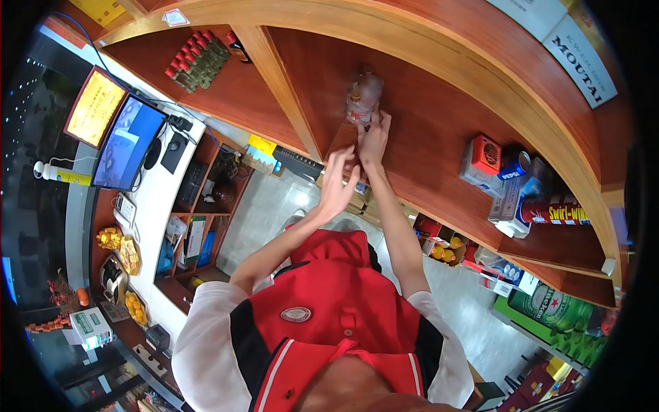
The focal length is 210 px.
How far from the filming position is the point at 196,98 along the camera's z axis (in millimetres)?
651

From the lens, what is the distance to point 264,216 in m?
1.591

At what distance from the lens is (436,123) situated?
506 mm

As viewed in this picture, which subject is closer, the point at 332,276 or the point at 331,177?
the point at 332,276

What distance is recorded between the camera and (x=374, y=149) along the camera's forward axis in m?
0.482

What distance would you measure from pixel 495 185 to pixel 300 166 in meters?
0.924

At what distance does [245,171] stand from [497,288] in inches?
92.10

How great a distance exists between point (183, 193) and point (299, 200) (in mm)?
861

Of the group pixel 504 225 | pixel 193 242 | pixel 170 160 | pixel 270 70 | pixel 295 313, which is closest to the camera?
pixel 270 70

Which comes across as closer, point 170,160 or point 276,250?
point 276,250

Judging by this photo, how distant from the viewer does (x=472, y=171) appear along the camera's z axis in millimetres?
458

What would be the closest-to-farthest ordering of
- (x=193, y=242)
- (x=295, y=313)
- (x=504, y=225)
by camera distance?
(x=295, y=313) → (x=504, y=225) → (x=193, y=242)

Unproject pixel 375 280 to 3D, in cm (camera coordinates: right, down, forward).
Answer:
(11.3, 17.2, 38.6)

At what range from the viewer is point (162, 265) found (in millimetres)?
921

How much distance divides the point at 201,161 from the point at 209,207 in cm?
55.8

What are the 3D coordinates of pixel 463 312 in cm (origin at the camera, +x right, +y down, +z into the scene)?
(130.7, 107.4, 133.7)

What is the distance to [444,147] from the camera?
1.677ft

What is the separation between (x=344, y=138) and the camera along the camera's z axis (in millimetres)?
580

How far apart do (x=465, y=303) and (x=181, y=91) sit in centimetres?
244.3

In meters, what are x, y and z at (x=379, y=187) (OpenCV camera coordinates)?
(0.138, -0.015, 0.469)

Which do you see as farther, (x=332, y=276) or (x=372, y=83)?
(x=372, y=83)

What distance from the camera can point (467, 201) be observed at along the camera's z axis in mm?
498

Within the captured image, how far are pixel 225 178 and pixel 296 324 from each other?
5.027ft
